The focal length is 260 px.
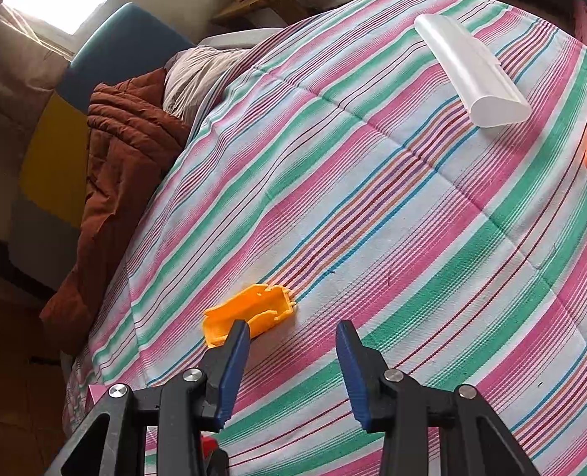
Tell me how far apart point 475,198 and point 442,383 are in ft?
0.346

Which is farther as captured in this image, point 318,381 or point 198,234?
point 198,234

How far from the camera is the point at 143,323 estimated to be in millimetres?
248

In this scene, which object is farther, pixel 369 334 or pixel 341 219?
pixel 341 219

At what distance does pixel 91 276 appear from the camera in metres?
0.300

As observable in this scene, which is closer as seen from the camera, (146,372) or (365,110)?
(365,110)

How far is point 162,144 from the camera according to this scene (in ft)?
1.058

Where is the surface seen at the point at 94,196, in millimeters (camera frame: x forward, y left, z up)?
(322, 322, 75)

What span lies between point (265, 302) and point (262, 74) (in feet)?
0.919

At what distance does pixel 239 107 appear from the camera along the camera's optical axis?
0.909 ft

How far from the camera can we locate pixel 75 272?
0.301 meters

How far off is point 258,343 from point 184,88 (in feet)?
1.463

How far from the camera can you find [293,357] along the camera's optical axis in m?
0.149

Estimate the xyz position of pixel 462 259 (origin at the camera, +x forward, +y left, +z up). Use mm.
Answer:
(117, -91, -10)

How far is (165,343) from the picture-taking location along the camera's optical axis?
218 millimetres

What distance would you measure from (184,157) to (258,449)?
1.094 feet

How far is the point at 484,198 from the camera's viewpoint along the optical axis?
0.388 ft

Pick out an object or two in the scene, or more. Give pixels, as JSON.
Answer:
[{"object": "clear plastic case", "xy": [471, 71]}]
